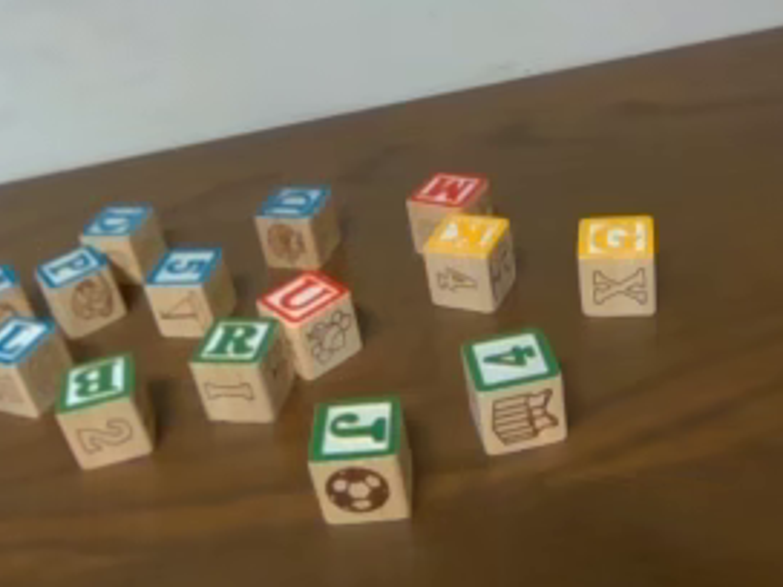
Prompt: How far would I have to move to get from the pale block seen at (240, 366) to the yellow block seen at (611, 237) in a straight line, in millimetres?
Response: roughly 160mm

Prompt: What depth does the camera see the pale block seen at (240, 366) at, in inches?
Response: The pale block seen at (240, 366) sits about 14.2in away.

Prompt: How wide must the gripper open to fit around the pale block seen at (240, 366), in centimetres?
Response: Something like 4.1cm.

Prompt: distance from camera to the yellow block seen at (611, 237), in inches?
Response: About 15.1in from the camera.

